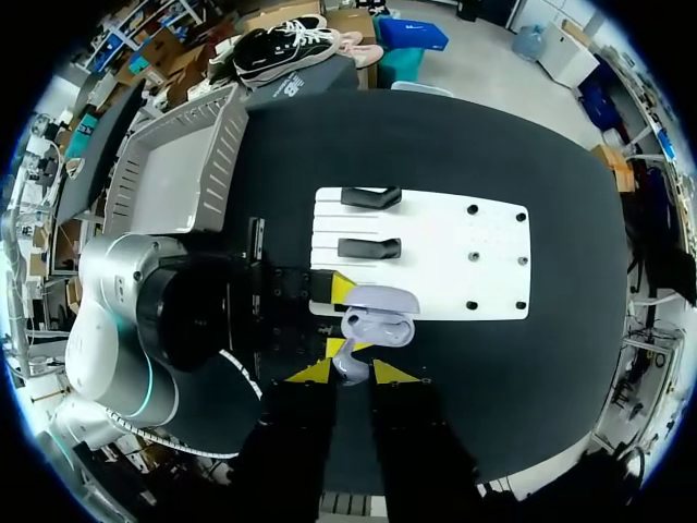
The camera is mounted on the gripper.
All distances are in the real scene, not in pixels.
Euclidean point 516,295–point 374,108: 34.1 cm
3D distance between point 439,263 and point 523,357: 20.4 cm
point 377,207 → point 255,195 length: 17.6 cm
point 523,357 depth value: 25.7 cm
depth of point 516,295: 25.3 cm
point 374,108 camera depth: 28.4 cm
